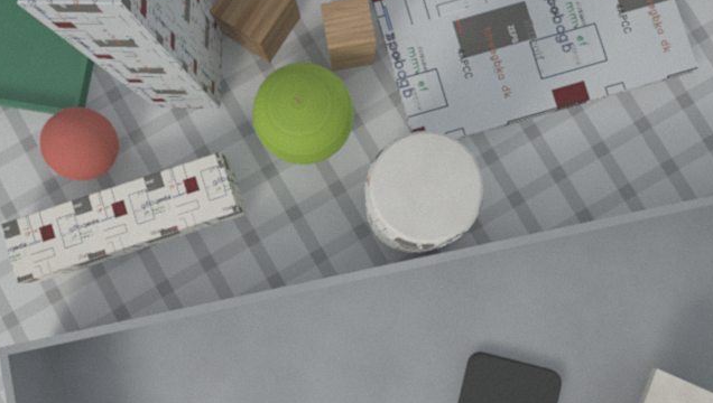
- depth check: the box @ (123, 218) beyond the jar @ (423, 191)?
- Yes.
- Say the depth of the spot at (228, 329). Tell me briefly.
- In camera coordinates, the spot at (228, 329) has a depth of 50.9 cm.
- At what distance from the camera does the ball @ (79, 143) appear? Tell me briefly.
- The camera sees the ball @ (79, 143) at a depth of 47.4 cm.
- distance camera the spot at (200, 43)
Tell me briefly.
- The distance from the camera to the spot at (200, 43) is 46.7 cm.
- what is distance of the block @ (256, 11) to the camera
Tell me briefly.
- The block @ (256, 11) sits 49.0 cm from the camera.
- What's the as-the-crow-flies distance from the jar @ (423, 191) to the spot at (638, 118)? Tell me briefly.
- The direct distance between the jar @ (423, 191) and the spot at (638, 118) works out to 23.9 cm.
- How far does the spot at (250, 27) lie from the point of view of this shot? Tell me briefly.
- The distance between the lens and the spot at (250, 27) is 48.9 cm.
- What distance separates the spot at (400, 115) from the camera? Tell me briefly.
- In camera coordinates, the spot at (400, 115) has a depth of 52.7 cm.
